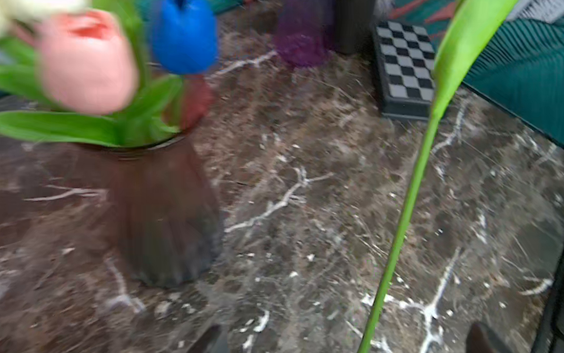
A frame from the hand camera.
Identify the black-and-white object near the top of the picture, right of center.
It is a small checkered board that looks like a chessboard.

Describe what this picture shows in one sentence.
A brown marbled surface holds a dark ribbed vase of tulip-like flowers and a small checkered board, with a long green stem in the foreground.

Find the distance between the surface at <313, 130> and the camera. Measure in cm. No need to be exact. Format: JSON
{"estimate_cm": 56}

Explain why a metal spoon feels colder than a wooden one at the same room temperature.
Metal conducts heat away from your hand faster than wood does.

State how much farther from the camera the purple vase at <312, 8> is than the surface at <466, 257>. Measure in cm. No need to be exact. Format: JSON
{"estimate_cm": 12}

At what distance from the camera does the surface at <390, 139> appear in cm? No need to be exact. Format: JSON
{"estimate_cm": 56}

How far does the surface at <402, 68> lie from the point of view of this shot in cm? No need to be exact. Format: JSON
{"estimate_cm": 61}

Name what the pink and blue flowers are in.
A dark, ribbed vase.

